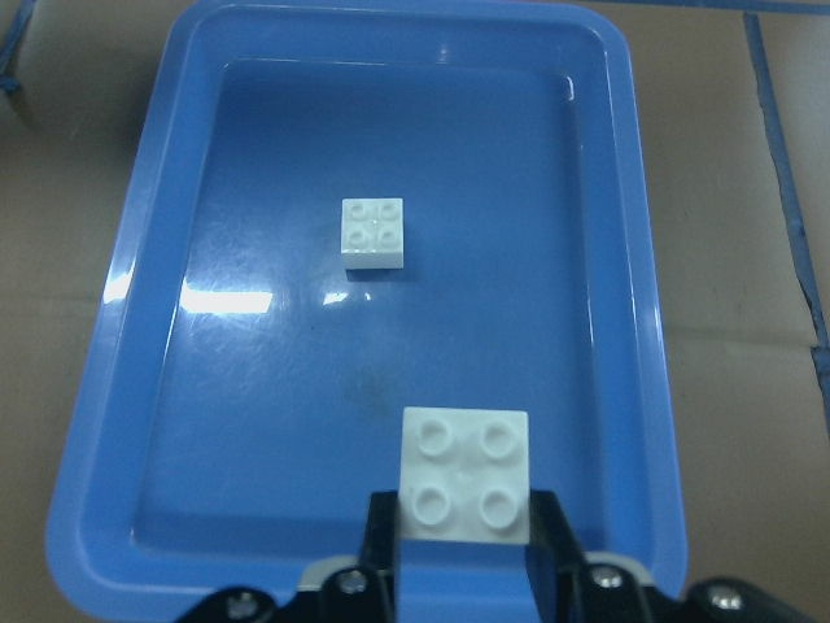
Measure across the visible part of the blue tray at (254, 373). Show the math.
Actual size ≈ 26.1 cm
Opposite edges: (98, 316), (654, 285)
Size in pixels = √((654 - 98)² + (316 - 285)²) = 557 px
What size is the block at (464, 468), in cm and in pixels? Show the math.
Actual size ≈ 3.1 cm
Opposite edges: (464, 409), (464, 540)
Size in pixels = 540 - 409 = 131 px
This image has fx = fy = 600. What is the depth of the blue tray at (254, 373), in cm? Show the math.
Distance = focal length × actual size / size in pixels = 600 × 26.1 / 557 = 28.1 cm
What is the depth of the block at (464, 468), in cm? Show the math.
Distance = focal length × actual size / size in pixels = 600 × 3.1 / 131 = 14.2 cm
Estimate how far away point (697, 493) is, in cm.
28.4
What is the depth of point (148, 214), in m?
0.303
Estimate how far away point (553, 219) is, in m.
0.336
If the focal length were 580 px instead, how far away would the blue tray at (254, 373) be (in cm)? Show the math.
Distance = focal length × actual size / size in pixels = 580 × 26.1 / 557 = 27.2 cm
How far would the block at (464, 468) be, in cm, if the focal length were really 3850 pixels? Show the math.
Distance = focal length × actual size / size in pixels = 3850 × 3.1 / 131 = 91.1 cm
